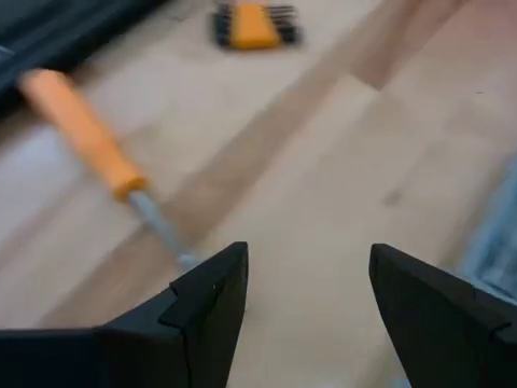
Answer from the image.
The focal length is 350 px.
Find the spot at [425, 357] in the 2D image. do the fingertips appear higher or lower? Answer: higher
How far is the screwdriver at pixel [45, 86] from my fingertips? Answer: 181 millimetres
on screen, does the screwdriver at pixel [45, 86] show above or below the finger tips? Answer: above
